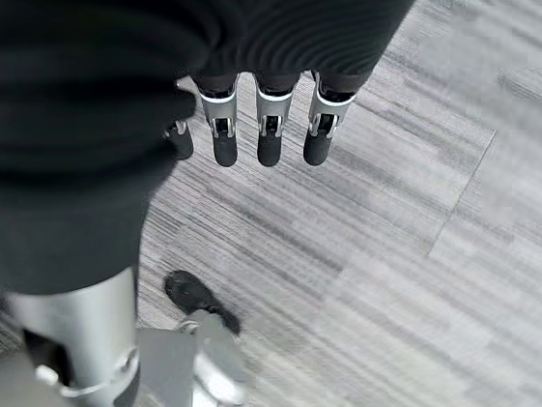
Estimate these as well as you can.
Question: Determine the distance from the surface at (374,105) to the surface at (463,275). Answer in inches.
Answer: That's roughly 15.0 in.

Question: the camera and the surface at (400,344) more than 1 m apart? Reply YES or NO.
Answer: NO

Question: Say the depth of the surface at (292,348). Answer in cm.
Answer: Close to 59.2 cm.

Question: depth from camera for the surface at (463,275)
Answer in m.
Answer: The camera is 0.625 m from the surface at (463,275).

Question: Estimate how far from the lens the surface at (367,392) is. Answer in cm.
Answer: Roughly 58.2 cm from the viewpoint.

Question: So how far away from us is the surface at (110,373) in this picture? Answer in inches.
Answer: Close to 2.8 in.

